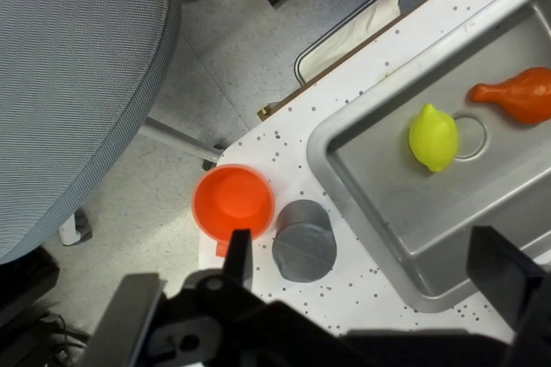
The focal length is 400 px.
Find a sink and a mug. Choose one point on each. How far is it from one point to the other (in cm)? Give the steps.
Sink: pixel (366, 221), depth: about 31.6 cm
Mug: pixel (232, 202), depth: about 31.9 cm
Difference across the image: about 10.7 cm
Depth difference = 31.9 - 31.6 = 0.3 cm
Distance = sqrt(difference across the image^2 + depth difference^2) = sqrt(10.7^2 + 0.3^2) = 10.7 cm
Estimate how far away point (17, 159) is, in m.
0.42
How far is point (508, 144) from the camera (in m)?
0.37
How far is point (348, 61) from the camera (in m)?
0.29
